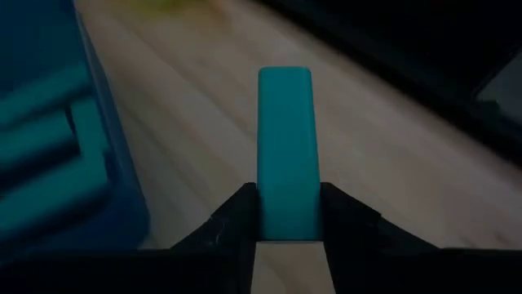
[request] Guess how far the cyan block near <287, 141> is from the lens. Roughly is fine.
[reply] 11 centimetres.
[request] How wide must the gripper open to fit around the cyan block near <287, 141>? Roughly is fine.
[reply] 2 centimetres.
